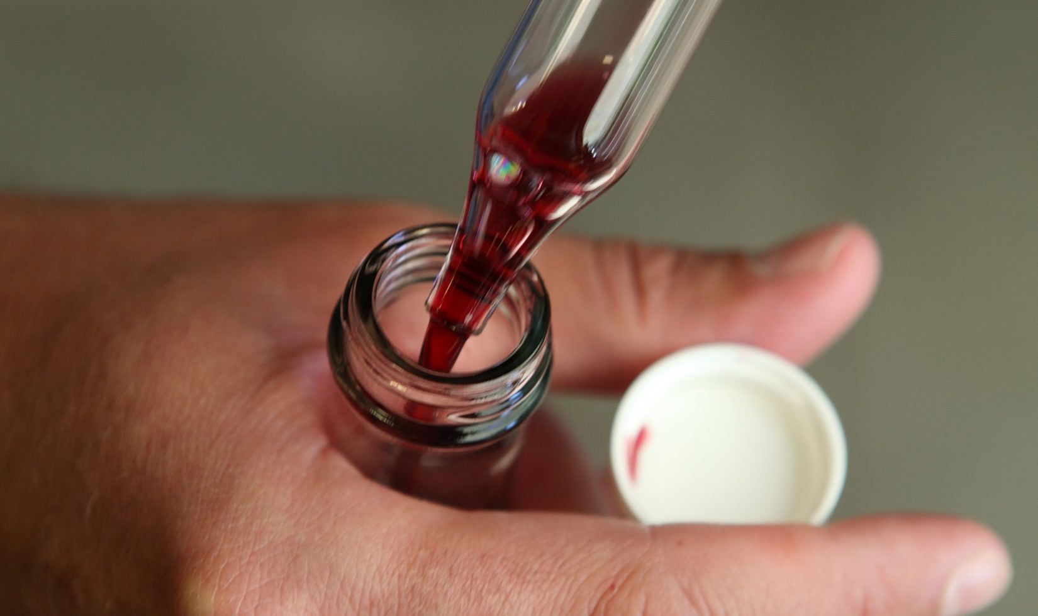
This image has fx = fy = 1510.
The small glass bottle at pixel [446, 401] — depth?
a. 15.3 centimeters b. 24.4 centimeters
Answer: a. 15.3 centimeters
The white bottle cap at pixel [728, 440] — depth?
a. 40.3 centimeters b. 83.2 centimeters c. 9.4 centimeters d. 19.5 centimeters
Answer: d. 19.5 centimeters
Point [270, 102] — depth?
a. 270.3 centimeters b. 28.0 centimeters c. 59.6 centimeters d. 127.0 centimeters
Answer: b. 28.0 centimeters
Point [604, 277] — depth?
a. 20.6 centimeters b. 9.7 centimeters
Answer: a. 20.6 centimeters
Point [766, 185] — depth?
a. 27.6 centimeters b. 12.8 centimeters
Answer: a. 27.6 centimeters
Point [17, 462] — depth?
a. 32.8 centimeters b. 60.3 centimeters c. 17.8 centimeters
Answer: c. 17.8 centimeters
